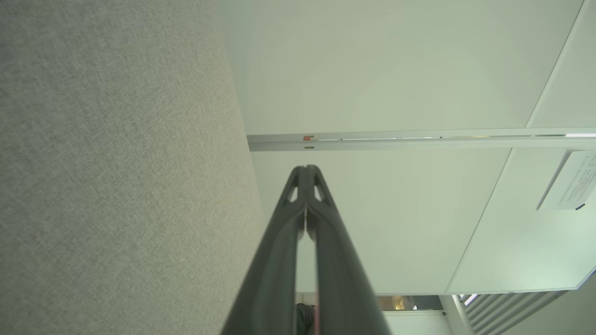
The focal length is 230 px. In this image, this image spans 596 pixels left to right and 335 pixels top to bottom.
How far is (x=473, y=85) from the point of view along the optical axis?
65.3cm

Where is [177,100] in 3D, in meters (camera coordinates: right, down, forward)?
(-0.124, -0.062, 0.233)

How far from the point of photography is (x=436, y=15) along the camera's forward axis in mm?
573

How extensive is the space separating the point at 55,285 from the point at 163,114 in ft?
0.492

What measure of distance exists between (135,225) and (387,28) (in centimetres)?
69.7

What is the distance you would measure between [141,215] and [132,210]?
1.1cm

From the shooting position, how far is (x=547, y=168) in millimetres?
755

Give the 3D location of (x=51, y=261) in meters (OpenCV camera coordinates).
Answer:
(-0.146, 0.060, 0.125)

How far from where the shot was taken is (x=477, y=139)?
28.90 inches

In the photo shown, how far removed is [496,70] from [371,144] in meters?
0.406

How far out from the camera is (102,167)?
0.510 feet

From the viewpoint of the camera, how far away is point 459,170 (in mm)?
806

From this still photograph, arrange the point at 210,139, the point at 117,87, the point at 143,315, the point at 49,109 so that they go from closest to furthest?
the point at 49,109, the point at 117,87, the point at 143,315, the point at 210,139

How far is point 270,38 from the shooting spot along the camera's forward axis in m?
0.640

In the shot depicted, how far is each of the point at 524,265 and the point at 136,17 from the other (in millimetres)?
1563

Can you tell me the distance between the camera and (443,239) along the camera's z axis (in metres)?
0.989

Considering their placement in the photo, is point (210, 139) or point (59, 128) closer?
point (59, 128)

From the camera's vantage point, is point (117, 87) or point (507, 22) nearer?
point (117, 87)

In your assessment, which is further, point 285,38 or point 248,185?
point 285,38

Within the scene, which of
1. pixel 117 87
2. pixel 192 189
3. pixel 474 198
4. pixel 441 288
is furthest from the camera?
pixel 441 288

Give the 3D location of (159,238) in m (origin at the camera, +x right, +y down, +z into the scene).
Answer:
(-0.129, 0.073, 0.208)

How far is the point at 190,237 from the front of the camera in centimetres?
25.5

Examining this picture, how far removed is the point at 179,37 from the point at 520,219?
4.113ft
